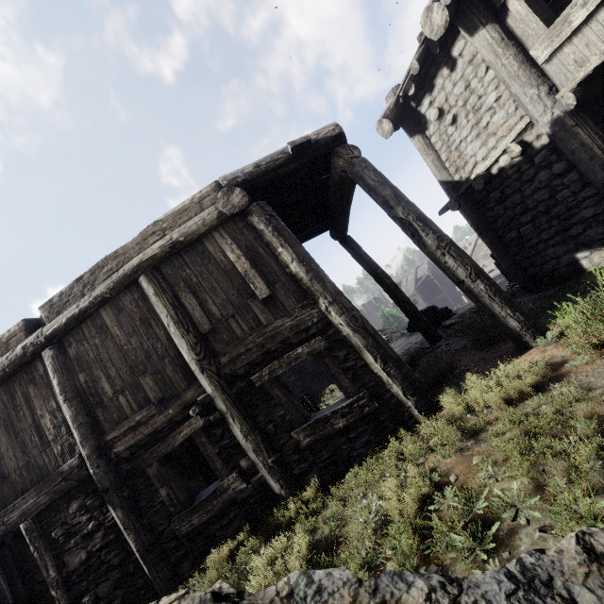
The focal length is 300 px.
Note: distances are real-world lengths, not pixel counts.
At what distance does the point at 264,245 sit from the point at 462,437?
13.6 ft

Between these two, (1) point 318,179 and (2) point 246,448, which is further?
(1) point 318,179

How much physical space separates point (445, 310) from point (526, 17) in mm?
8069

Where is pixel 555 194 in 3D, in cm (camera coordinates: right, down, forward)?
(513, -217, 611)

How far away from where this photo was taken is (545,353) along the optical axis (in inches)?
169

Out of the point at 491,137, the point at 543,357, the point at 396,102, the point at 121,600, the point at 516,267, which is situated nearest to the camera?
the point at 543,357

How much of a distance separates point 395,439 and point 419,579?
3576mm

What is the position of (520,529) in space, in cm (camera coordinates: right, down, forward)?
(158, 165, 219)

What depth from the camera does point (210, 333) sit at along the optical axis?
538cm

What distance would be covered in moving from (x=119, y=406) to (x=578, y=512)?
612 cm

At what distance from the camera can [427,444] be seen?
13.3 ft

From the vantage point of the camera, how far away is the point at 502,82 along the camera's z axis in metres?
5.91

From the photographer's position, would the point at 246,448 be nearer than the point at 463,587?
No

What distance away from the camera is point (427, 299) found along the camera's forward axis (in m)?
48.9

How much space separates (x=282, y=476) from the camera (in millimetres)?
4750

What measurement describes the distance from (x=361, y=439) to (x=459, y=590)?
159 inches

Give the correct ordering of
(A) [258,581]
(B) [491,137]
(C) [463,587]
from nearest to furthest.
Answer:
(C) [463,587]
(A) [258,581]
(B) [491,137]

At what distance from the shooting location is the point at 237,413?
16.4ft

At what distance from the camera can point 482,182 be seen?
6.96 meters

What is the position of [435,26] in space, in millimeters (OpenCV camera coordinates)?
(2575, -5305, 5824)

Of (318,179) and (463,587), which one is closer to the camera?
(463,587)

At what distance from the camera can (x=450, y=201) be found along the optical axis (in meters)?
8.09

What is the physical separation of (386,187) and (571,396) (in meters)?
3.88
